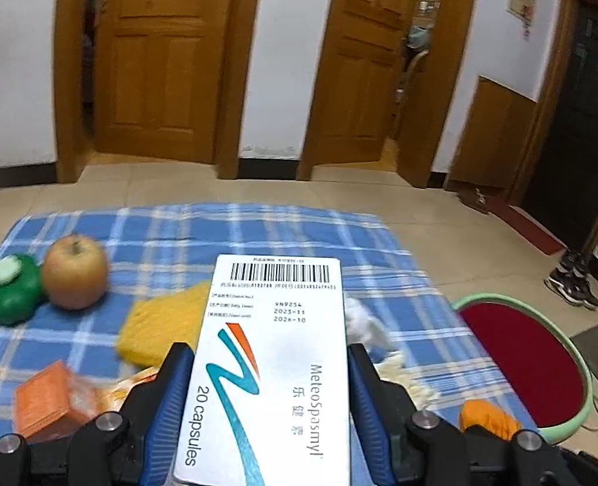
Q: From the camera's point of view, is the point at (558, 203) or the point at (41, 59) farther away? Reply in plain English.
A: From the camera's viewpoint, the farther of the point at (41, 59) and the point at (558, 203) is the point at (558, 203).
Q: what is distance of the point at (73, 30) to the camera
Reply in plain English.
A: The point at (73, 30) appears at a camera distance of 4.2 feet.
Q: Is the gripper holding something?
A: Yes, it is holding a white box between its jaws.
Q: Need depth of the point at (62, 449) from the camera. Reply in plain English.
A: In camera coordinates, the point at (62, 449) has a depth of 0.2 feet.
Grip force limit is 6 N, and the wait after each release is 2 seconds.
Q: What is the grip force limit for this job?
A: 6 N
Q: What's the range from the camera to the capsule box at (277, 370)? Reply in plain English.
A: The capsule box at (277, 370) lies at roughly 0.3 feet from the camera.
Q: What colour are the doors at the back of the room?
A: Brown
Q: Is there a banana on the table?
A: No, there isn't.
